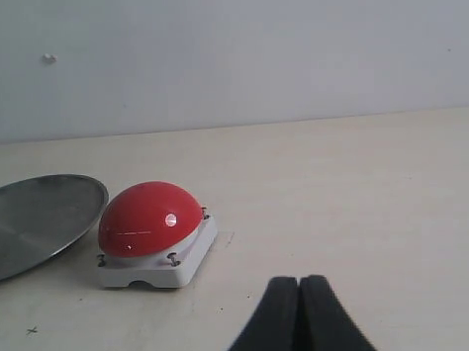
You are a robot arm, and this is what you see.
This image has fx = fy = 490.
[request] Judging by the image, how wide do you think the red button is in cm? Answer in a sentence.
[reply] The red button has a width of 10 cm.
[request] How far away from the viewer does the plate sit in cm? Answer in a sentence.
[reply] The distance between the camera and the plate comes out to 56 cm.
